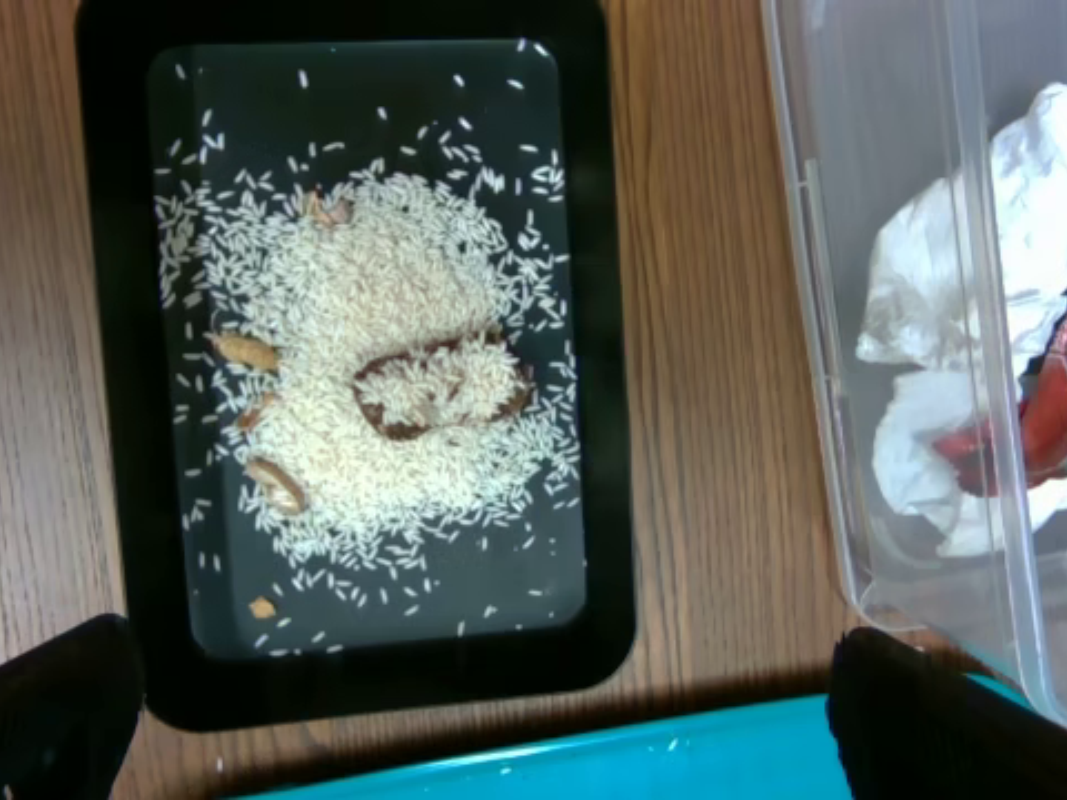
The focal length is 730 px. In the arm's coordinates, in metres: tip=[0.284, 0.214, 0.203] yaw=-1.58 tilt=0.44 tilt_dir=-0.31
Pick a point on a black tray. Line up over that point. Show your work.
Black tray: at (216, 687)
Going straight down, the gripper lands at: (415, 466)
Offset right in the picture ≈ -0.080 m
Offset up in the picture ≈ -0.092 m
Picture right, in the arm's axes = (cos(yaw), sin(yaw)) = (cos(-1.58), sin(-1.58)) = (-0.009, -1.000)
Picture up, in the arm's axes = (-sin(yaw), cos(yaw)) = (1.000, -0.009)
Move = offset right × picture right + offset up × picture up = -0.080 × (-0.009, -1.000) + (-0.092) × (1.000, -0.009) = (-0.091, 0.081) m
Goal = tip + move = (0.284, 0.214) + (-0.091, 0.081) = (0.193, 0.295) m
Distance to move = √((-0.091)² + 0.081²) = 0.122 m
Lined up before the move (within 0.02 m)? 0.122 ≥ 0.02, so no
